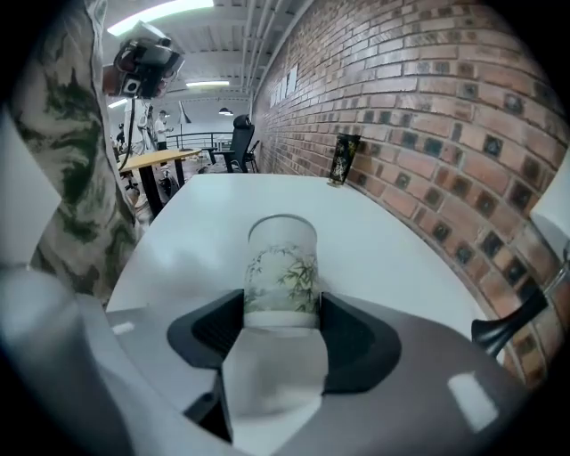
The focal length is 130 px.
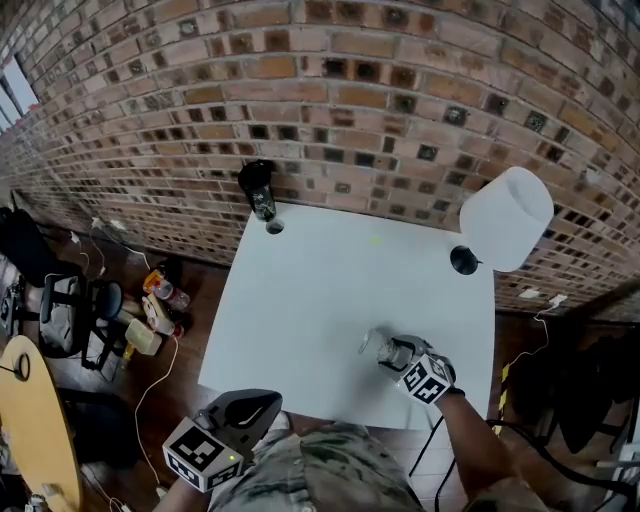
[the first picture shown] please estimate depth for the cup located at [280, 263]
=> It's 87 mm away.
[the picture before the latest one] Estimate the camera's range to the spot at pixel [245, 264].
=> It's 161 mm away.
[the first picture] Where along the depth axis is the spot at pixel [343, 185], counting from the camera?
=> 509 mm.
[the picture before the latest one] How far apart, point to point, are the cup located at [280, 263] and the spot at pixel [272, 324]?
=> About 38 mm.
